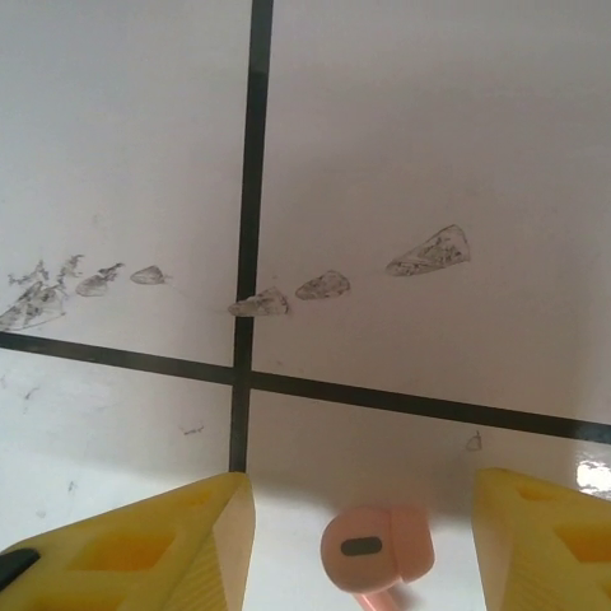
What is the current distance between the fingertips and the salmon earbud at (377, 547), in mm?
11 millimetres
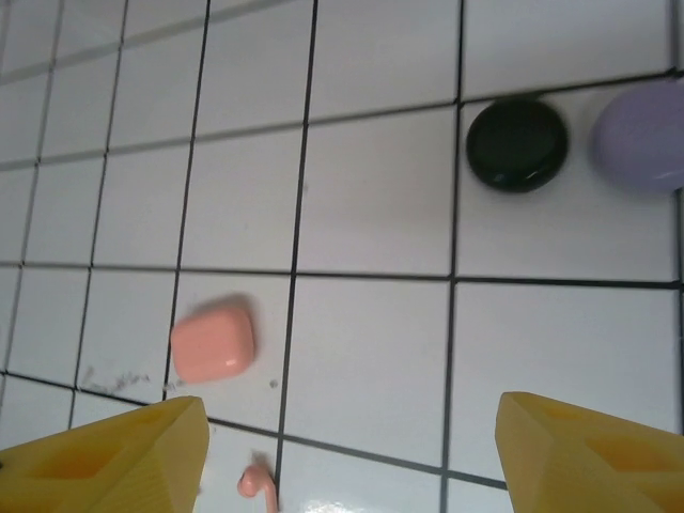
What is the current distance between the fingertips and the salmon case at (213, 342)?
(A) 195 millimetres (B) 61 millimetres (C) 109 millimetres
A
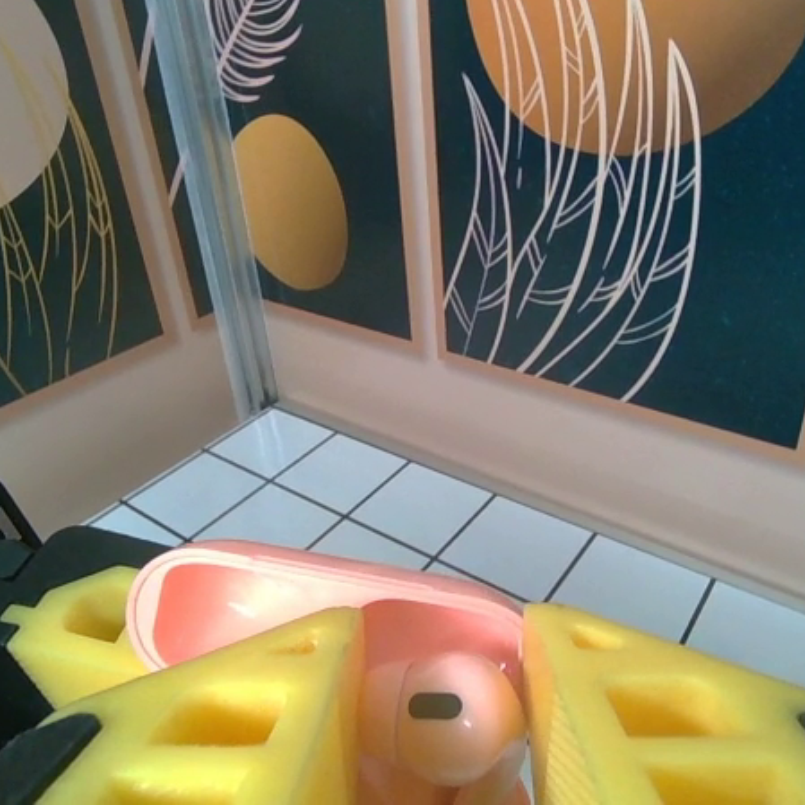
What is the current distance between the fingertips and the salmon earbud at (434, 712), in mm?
10 millimetres
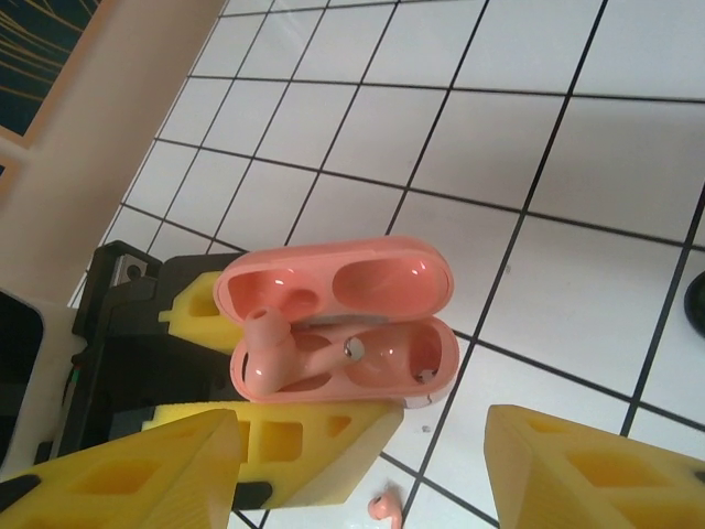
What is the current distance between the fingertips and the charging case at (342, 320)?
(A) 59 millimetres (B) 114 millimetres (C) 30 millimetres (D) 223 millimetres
C
